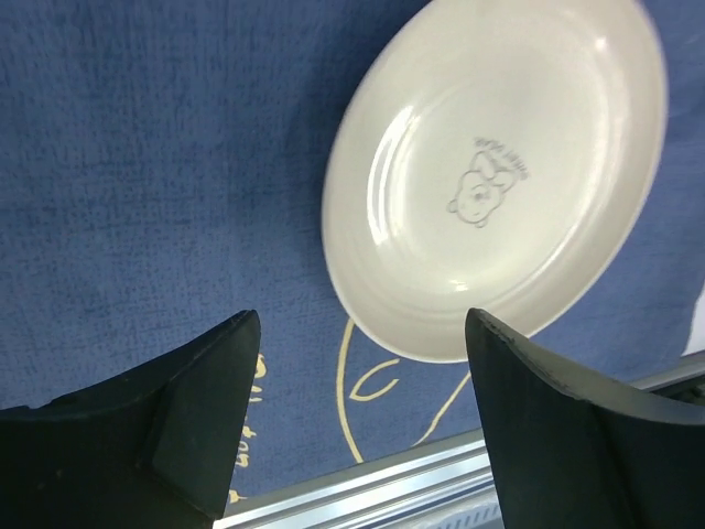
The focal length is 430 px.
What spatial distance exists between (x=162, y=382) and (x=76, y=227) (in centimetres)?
11.7

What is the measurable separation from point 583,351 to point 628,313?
4.8cm

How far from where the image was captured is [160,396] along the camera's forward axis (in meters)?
0.079

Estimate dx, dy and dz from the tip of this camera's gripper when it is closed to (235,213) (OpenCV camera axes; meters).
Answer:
(-0.055, -0.042, 0.040)

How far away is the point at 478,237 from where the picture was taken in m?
0.245

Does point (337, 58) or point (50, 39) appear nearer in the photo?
point (50, 39)

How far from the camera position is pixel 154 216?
178 millimetres

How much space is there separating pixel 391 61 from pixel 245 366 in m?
0.126

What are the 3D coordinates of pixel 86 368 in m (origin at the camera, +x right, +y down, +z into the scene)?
(-0.125, 0.048, 0.196)

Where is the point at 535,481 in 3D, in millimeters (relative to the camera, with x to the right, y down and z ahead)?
(37, 45, 89)

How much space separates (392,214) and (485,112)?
67 millimetres

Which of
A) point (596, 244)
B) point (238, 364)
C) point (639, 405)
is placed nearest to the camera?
point (639, 405)

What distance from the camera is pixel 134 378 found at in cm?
8.7

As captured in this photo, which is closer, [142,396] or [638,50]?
[142,396]

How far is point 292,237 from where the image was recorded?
205mm

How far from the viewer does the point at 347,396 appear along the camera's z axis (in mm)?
270

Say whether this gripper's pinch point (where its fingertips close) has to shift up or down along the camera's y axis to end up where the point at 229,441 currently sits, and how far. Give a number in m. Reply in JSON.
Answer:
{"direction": "down", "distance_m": 0.029}

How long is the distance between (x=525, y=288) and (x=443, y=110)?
0.131 m

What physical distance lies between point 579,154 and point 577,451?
21.6 cm

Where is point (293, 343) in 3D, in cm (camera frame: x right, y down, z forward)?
(-3.5, 4.3, 23.5)

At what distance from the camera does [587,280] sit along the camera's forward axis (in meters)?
0.266

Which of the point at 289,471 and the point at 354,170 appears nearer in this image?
the point at 354,170

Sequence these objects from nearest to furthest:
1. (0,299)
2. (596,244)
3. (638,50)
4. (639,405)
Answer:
1. (639,405)
2. (0,299)
3. (638,50)
4. (596,244)

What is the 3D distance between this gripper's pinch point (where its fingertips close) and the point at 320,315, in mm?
86

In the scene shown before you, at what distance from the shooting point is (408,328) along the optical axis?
0.238 m

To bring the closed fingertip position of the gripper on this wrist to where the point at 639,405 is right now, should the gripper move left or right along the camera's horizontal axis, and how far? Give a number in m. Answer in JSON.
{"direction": "right", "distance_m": 0.044}

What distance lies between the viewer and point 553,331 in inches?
12.64
